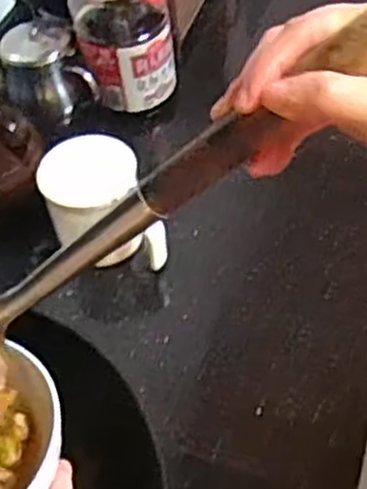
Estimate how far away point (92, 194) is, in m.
0.75
